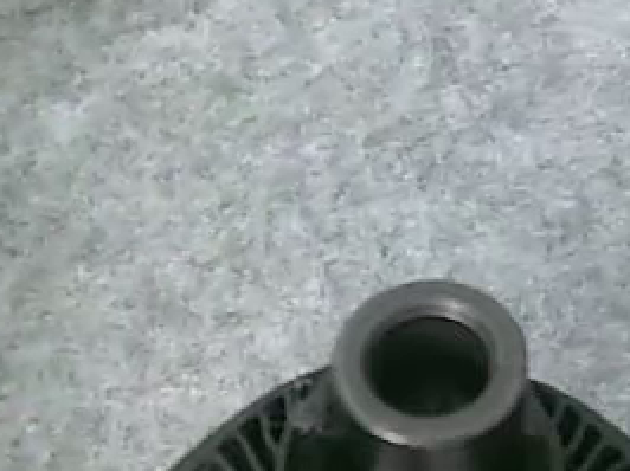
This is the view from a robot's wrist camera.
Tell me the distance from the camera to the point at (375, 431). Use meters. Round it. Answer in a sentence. From the viewpoint of this photo, the point at (375, 431) is 0.11 m away.
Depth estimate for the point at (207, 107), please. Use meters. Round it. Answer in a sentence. Looking through the camera, the point at (207, 107) is about 0.25 m away.
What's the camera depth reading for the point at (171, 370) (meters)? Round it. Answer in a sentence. Measured from the camera, the point at (171, 370) is 0.24 m away.
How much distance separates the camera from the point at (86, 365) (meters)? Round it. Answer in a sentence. The camera is separated from the point at (86, 365) by 0.24 m.
